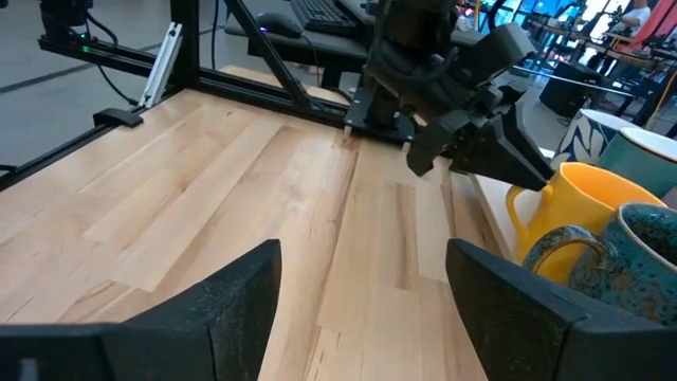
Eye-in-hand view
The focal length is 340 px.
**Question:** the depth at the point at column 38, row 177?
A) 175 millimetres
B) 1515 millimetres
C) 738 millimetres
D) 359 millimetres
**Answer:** D

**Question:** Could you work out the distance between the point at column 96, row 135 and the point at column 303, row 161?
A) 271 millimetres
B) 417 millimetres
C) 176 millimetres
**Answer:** A

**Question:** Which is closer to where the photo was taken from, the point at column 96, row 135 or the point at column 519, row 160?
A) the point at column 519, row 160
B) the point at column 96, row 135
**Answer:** A

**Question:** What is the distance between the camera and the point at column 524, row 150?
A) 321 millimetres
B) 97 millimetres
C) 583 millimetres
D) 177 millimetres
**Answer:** A

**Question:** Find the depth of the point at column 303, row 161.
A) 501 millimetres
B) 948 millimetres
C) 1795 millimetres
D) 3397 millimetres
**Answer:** A

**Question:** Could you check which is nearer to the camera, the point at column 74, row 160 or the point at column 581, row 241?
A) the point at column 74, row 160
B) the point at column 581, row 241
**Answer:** B

